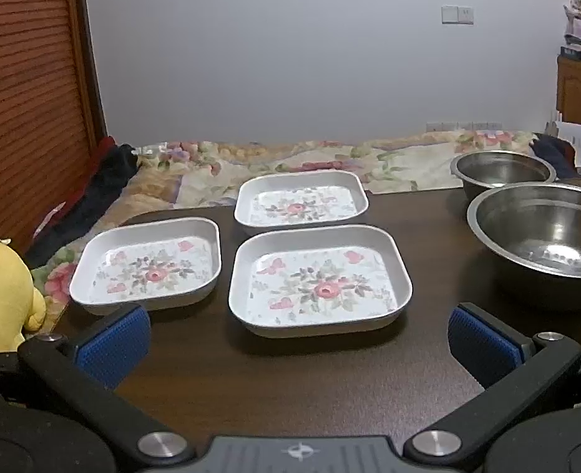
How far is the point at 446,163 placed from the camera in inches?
52.52

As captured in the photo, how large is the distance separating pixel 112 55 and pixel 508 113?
6.704ft

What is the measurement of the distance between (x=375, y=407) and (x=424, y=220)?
27.1 cm

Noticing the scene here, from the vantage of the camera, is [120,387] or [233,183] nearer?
[120,387]

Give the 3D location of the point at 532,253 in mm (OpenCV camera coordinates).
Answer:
(233, 20, 409)

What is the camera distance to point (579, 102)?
1859 mm

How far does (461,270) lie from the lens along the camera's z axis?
1.333 ft

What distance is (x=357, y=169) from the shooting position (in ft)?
4.44

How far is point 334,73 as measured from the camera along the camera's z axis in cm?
211.3

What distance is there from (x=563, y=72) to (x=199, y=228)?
2.23 meters

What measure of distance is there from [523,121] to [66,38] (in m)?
2.13

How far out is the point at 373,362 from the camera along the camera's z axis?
31.5cm

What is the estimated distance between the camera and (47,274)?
82.6 centimetres

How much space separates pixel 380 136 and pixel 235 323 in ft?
6.62

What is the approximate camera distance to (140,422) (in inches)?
2.73

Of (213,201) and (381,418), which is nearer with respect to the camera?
(381,418)

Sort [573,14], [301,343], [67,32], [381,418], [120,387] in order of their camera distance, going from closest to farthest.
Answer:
1. [381,418]
2. [120,387]
3. [301,343]
4. [67,32]
5. [573,14]

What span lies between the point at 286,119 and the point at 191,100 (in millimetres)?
479

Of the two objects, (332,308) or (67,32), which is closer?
(332,308)

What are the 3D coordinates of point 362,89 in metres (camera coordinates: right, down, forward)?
(0.343, -0.703, 2.141)

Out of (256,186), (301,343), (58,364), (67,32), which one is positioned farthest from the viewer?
(67,32)

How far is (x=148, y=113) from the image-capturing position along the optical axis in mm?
2229

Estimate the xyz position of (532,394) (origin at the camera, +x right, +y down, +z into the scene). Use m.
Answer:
(0.043, 0.029, 0.072)
